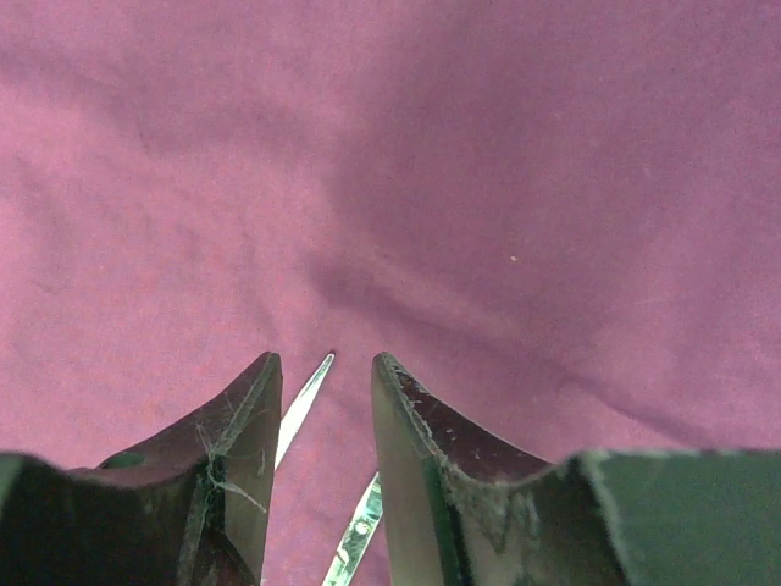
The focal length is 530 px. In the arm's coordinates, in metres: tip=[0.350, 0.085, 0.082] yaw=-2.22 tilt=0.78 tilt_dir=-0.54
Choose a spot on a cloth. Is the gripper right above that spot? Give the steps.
Cloth: pixel (504, 189)
Where the gripper would land: (347, 323)
Offset right in the picture ≈ 0.062 m
Offset up in the picture ≈ 0.055 m
Picture right, in the arm's axes = (cos(yaw), sin(yaw)) = (cos(-2.22), sin(-2.22)) = (-0.605, -0.797)
Picture up, in the arm's axes = (-sin(yaw), cos(yaw)) = (0.797, -0.605)
Move = offset right × picture right + offset up × picture up = 0.062 × (-0.605, -0.797) + 0.055 × (0.797, -0.605) = (0.006, -0.083) m
Target = tip + move = (0.350, 0.085) + (0.006, -0.083) = (0.356, 0.002) m
Distance to move = √(0.006² + (-0.083)²) = 0.083 m
Lined up (within 0.02 m)? 0.083 ≥ 0.02, so no
